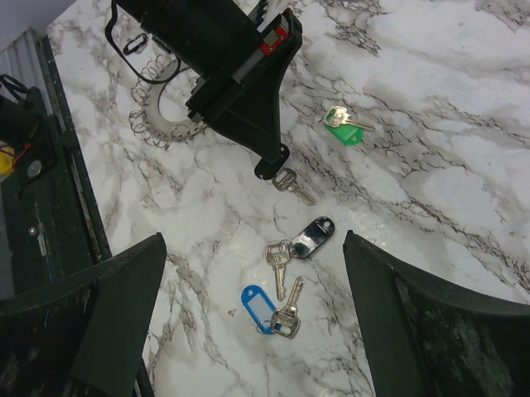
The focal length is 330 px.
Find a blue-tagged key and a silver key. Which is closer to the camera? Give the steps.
Blue-tagged key: pixel (257, 302), depth ≈ 30.0 cm
Silver key: pixel (284, 181), depth ≈ 33.3 cm
Comparison: 30.0 < 33.3
Closer to the camera: blue-tagged key
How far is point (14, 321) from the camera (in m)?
0.06
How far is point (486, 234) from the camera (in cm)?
25.3
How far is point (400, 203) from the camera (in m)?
0.28
